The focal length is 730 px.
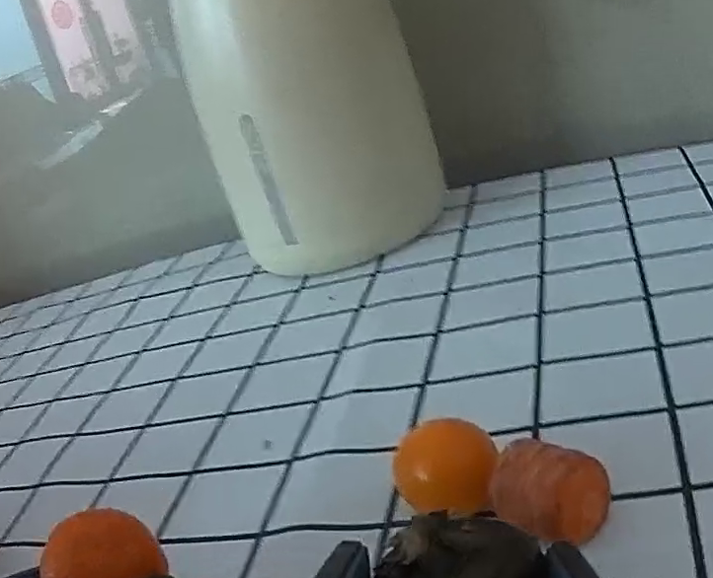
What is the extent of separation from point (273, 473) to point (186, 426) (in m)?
0.073

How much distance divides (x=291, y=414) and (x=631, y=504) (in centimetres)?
15.3

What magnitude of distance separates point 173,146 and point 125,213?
78 mm

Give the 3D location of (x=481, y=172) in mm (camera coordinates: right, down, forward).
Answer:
(87, -85, 519)

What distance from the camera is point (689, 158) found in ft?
1.398

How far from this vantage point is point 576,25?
0.460m

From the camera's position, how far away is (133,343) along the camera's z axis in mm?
443

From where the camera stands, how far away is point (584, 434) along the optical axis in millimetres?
233

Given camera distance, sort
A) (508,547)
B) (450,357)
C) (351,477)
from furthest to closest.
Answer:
(450,357), (351,477), (508,547)

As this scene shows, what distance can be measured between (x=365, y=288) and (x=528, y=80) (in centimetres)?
20.1

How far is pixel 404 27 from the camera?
0.491 metres

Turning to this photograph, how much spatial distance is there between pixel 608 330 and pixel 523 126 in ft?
0.828

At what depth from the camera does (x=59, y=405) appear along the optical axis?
15.68 inches

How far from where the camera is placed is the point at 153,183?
592 mm

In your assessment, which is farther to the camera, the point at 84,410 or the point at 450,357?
the point at 84,410

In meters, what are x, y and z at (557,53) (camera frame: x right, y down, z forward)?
(0.131, -0.163, 0.472)

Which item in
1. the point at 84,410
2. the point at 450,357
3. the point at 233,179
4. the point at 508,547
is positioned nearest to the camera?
the point at 508,547

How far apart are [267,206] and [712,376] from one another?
0.266 m

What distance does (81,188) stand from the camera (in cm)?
61.1

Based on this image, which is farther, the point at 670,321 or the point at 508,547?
the point at 670,321

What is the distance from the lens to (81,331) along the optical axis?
496 millimetres

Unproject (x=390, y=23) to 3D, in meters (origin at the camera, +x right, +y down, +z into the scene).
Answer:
(0.016, -0.154, 0.408)

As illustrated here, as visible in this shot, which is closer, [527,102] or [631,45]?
[631,45]
